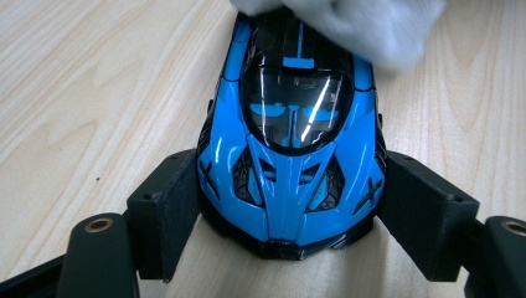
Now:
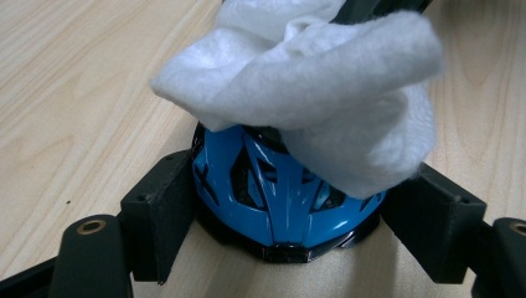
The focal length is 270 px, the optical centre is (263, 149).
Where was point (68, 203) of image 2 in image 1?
[98, 179]
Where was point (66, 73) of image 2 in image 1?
[84, 64]
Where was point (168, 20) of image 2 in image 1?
[176, 12]
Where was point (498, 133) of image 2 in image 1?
[486, 105]
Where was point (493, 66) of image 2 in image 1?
[480, 46]
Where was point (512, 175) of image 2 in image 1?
[500, 141]
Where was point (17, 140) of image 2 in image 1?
[45, 126]
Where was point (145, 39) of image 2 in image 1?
[157, 30]
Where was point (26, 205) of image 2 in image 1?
[59, 183]
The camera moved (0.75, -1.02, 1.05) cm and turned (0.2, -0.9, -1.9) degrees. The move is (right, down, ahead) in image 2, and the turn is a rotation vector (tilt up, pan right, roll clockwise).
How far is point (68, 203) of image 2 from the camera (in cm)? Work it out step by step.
In image 1: (98, 179)
Lens distortion: small
Without the rotation = (98, 179) rotated by (-0.2, 0.9, 1.9) degrees = (103, 174)
Parallax in x = 103 - 68 = 35 px
Pixels from centre = 103 - 263 = -160 px
Depth = (focal length * move right - pixels from centre * move ahead) / parallax = (270 * 0.75 - (-160) * 1.05) / 35 = (202.5 - (-168)) / 35 = 370.5 / 35 = 10.6 cm
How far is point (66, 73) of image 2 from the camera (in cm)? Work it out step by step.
In image 1: (84, 64)
Lens distortion: small
Without the rotation = (84, 64) rotated by (-0.2, 0.9, 1.9) degrees = (93, 60)
Parallax in x = 93 - 66 = 27 px
Pixels from centre = 93 - 263 = -170 px
Depth = (focal length * move right - pixels from centre * move ahead) / parallax = (270 * 0.75 - (-170) * 1.05) / 27 = (202.5 - (-178.5)) / 27 = 381 / 27 = 14.1 cm
